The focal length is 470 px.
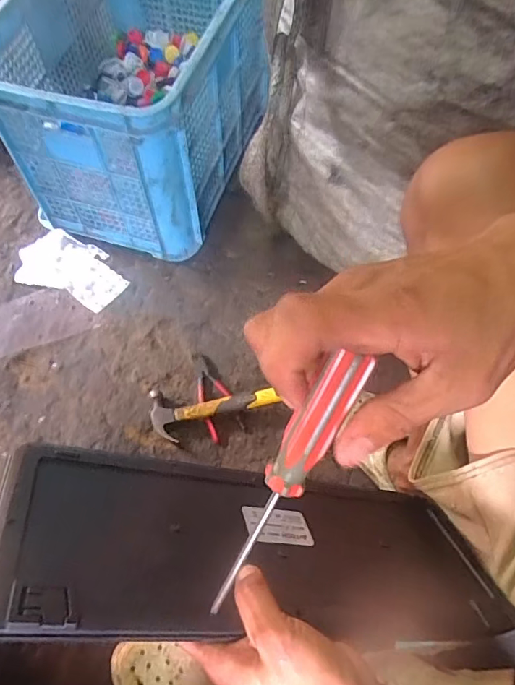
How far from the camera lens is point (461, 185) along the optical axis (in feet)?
1.265

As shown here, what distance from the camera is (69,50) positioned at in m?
0.943

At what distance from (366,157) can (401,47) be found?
15.5 cm

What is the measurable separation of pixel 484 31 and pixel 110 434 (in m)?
0.669

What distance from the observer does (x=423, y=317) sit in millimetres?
200

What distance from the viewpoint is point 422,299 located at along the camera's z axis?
20.4 centimetres

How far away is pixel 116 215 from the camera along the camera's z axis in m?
0.885

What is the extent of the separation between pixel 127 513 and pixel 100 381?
50.8cm

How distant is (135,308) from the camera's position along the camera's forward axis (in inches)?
34.86

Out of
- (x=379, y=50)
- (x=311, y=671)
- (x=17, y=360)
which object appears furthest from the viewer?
(x=17, y=360)

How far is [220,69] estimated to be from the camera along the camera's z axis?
0.891 meters

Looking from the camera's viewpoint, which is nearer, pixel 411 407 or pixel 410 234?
pixel 411 407

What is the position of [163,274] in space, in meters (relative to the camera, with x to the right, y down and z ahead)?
(-0.182, -0.121, 0.934)

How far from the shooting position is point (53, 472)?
1.140 feet

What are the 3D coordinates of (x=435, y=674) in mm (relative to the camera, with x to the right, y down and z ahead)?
(150, 282, 369)

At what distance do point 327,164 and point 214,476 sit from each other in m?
0.523

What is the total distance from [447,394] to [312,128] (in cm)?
62.6

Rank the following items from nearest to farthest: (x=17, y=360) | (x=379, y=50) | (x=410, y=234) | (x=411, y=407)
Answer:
(x=411, y=407)
(x=410, y=234)
(x=379, y=50)
(x=17, y=360)

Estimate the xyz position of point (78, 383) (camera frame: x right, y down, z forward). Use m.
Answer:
(-0.311, 0.076, 0.805)

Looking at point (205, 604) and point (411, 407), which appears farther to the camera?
point (205, 604)

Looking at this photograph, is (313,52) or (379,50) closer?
(379,50)

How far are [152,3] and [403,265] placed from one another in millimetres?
1044

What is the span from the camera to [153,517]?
34.3cm
